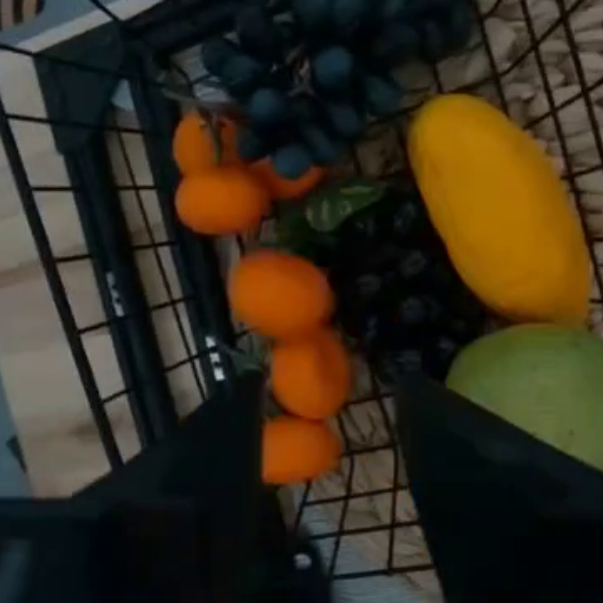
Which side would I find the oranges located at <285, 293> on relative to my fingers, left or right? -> left
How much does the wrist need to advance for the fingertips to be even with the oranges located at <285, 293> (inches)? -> 4.9 in
